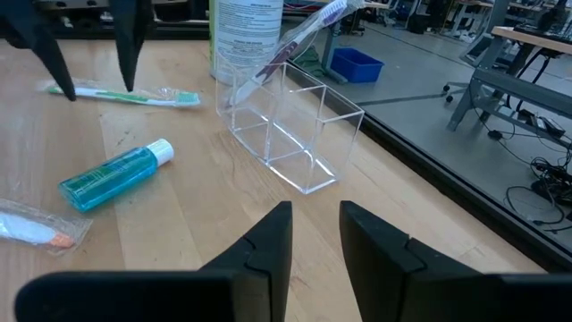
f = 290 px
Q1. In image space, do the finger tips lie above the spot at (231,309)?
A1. Yes.

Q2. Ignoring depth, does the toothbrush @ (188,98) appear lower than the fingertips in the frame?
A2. No.

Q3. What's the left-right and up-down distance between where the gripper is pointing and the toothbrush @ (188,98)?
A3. About 14.0 cm left and 0.1 cm up.

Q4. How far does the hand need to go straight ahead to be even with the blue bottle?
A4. Approximately 11.2 cm.

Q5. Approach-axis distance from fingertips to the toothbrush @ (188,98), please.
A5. About 28.4 cm.

